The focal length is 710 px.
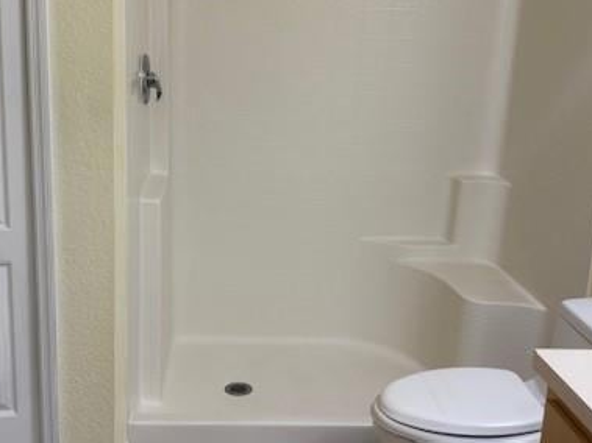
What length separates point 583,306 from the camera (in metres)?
1.85

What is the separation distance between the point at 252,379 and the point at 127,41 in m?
1.40

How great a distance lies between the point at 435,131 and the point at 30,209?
1677 mm

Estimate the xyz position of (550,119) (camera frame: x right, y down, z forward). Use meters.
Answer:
(0.89, -0.36, 2.55)

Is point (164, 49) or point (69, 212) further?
point (164, 49)

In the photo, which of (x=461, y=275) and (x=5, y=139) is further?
(x=461, y=275)

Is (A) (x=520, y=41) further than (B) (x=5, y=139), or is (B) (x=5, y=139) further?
(A) (x=520, y=41)

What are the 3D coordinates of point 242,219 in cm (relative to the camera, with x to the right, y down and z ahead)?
(-22, -1, 295)

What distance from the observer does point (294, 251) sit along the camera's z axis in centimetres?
302

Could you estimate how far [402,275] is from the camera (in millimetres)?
3017

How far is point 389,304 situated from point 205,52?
4.28 ft

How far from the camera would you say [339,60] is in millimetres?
2829

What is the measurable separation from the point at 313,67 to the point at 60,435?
5.39 feet

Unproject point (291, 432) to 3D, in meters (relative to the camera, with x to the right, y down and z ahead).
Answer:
(-0.02, 0.70, 2.37)

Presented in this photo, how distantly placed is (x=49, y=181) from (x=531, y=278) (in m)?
1.74

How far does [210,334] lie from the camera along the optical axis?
304 cm

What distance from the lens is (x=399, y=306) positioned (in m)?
3.04

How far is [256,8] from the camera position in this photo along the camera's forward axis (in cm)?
274

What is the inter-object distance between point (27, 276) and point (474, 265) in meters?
1.79

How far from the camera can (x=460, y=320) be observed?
8.81 feet

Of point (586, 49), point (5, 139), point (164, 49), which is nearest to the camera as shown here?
point (5, 139)

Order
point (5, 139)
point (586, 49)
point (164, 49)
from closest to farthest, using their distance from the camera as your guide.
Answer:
point (5, 139) < point (586, 49) < point (164, 49)

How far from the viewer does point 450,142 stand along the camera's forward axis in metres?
2.97
